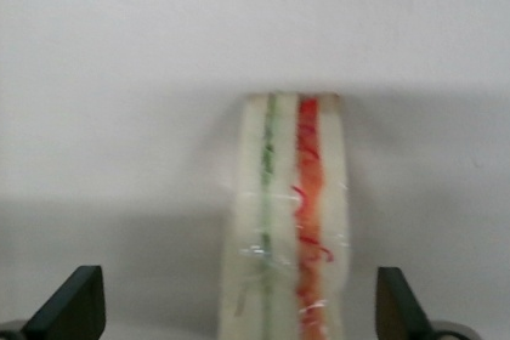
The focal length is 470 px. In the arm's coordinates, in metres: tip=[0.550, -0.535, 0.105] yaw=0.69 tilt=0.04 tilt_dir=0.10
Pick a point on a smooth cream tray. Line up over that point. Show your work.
Smooth cream tray: at (69, 68)
Where the gripper would land: (245, 242)
Offset right in the picture ≈ -0.091 m
Offset up in the picture ≈ 0.065 m
Picture right, in the arm's axes = (cos(yaw), sin(yaw)) = (cos(0.69), sin(0.69)) = (0.771, 0.637)
Picture up, in the arm's axes = (-sin(yaw), cos(yaw)) = (-0.637, 0.771)
Move = offset right * picture right + offset up * picture up = -0.091 * (0.771, 0.637) + 0.065 * (-0.637, 0.771) = (-0.112, -0.008) m
Target = tip + move = (0.550, -0.535) + (-0.112, -0.008) = (0.438, -0.543) m
Length of the move = sqrt((-0.112)^2 + (-0.008)^2) = 0.112 m
Lined up before the move (within 0.02 m)? 0.112 >= 0.02, so no
